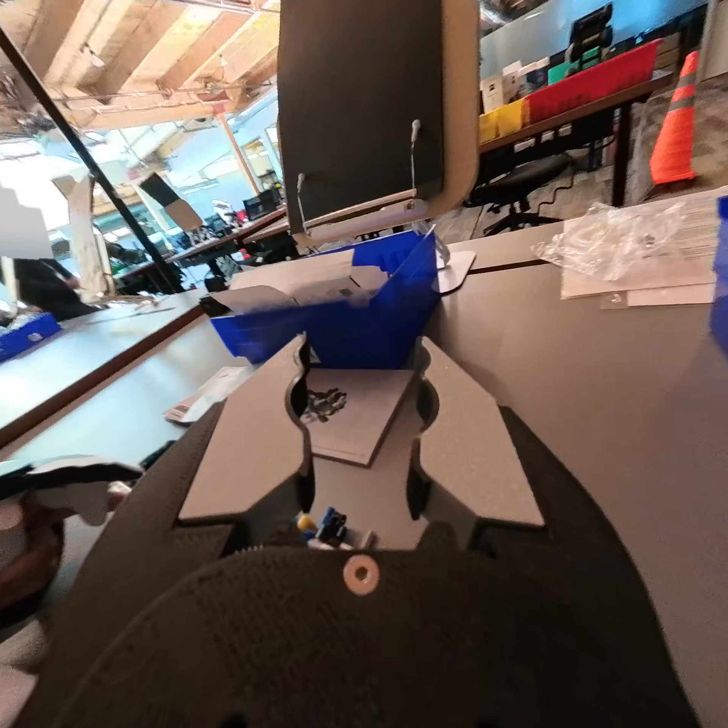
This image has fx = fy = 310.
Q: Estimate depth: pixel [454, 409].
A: 90 mm from the camera.
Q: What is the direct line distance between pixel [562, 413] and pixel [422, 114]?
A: Just about 371 mm.
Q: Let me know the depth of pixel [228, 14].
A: Pixel [228, 14] sits about 4053 mm away.
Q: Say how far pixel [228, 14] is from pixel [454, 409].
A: Estimated: 6375 mm.
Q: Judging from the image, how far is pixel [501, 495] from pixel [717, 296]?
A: 300 mm
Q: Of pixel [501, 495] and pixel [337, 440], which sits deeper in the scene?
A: Pixel [337, 440] is further away.
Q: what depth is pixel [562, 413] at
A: Approximately 238 mm.
